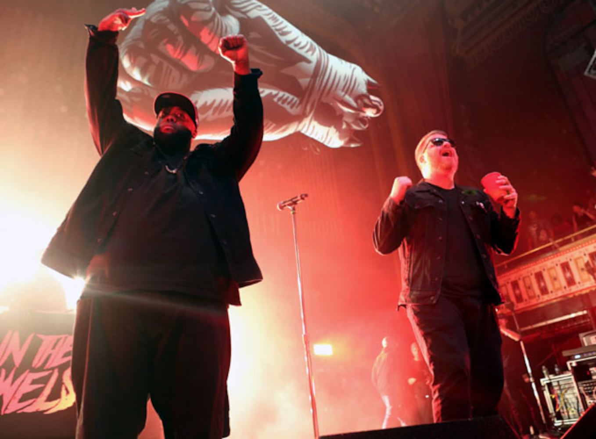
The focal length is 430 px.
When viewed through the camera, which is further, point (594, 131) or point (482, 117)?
point (482, 117)

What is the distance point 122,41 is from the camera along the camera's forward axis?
18.5 feet

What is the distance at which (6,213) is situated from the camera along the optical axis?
472 centimetres

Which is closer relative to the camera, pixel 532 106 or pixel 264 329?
pixel 264 329

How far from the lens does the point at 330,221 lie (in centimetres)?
780

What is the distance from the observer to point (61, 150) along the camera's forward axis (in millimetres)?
5238

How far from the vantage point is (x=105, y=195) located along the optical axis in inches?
47.5

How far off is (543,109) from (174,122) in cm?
907

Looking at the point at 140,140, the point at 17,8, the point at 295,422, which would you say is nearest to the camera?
the point at 140,140

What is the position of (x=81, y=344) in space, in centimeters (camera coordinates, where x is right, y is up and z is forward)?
(-51, -30, 101)

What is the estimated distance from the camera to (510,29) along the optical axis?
876 centimetres

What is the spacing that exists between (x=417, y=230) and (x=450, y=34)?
27.7ft

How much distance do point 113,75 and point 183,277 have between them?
0.73 m

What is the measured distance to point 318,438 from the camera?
0.92 m

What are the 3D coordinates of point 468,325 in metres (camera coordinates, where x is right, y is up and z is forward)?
(0.70, -0.44, 1.75)

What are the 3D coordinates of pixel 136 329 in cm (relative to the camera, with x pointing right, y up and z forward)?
(-38, -26, 101)

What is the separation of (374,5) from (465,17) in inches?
81.7

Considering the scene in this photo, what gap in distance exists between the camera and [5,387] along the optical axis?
2.86 metres

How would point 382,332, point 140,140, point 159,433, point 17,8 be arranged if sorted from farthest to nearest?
point 382,332
point 17,8
point 159,433
point 140,140

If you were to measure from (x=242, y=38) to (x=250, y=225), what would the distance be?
5.53 metres

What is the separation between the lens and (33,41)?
5316 mm

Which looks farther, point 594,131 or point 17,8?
point 594,131

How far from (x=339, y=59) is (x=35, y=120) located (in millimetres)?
4714
